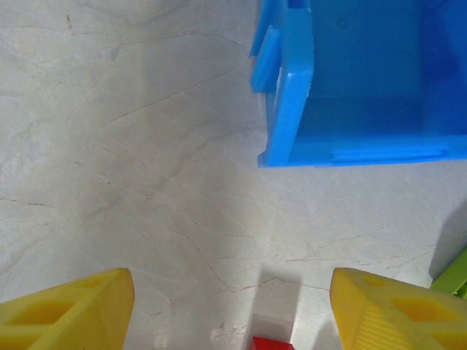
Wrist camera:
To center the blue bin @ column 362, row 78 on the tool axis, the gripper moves 10.6 cm right and 4.3 cm up.
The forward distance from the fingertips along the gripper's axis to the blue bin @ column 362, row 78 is 17.0 cm.
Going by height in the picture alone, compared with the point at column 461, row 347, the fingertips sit higher.
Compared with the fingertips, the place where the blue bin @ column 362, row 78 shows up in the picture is higher.
